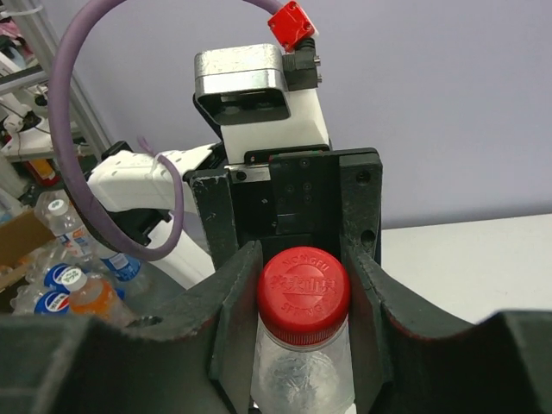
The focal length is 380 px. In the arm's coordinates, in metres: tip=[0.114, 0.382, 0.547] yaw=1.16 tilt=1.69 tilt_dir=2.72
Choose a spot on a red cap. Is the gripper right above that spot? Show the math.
Red cap: at (304, 279)
Where the gripper would land: below the picture
Gap right in the picture: about 0.003 m
Gap up in the picture: about -0.024 m, ignoring height (the point only appears above the landing spot because of the viewpoint)
Picture right, in the arm's axes = (cos(yaw), sin(yaw)) = (cos(1.16), sin(1.16)) = (0.399, 0.917)
Picture up, in the arm's axes = (-sin(yaw), cos(yaw)) = (-0.917, 0.399)
Move = gap right * picture right + gap up * picture up = 0.003 * (0.399, 0.917) + (-0.024) * (-0.917, 0.399) = (0.023, -0.007) m
New position = tip + move = (0.114, 0.382) + (0.023, -0.007) = (0.137, 0.375) m
Length of the move = sqrt(0.023^2 + (-0.007)^2) = 0.024 m
Lined up (within 0.02 m)? 0.024 >= 0.02, so no
